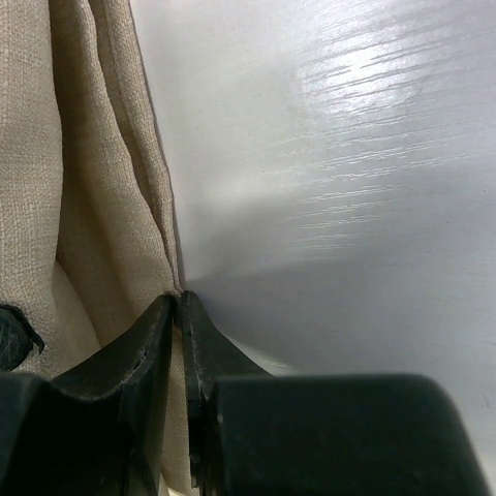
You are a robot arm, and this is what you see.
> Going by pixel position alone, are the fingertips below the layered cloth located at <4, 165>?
Yes.
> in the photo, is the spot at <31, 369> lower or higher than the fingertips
Lower.
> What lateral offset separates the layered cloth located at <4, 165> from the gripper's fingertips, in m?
Left by 0.040 meters.
